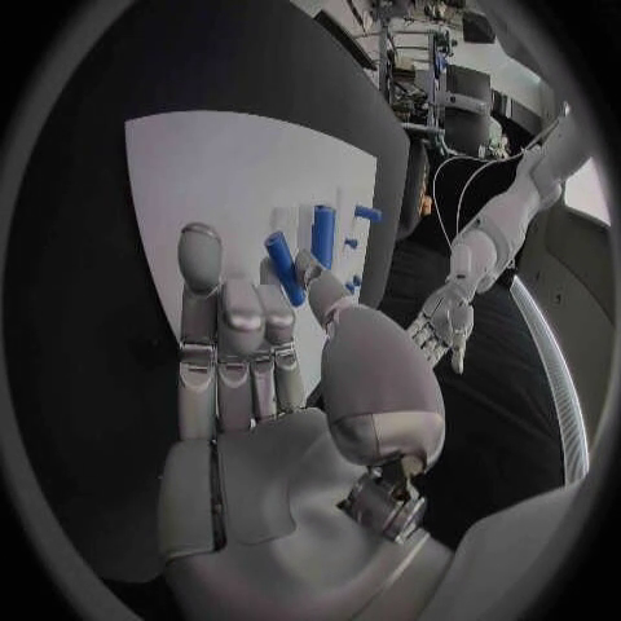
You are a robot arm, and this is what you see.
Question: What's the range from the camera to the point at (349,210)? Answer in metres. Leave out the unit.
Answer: 0.256

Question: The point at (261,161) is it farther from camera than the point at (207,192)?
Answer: yes

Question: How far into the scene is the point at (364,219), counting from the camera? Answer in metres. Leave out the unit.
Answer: 0.319

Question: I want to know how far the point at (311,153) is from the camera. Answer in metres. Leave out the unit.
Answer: 0.162

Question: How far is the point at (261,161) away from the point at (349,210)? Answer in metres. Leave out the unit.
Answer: 0.172

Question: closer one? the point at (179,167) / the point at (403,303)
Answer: point at (179,167)

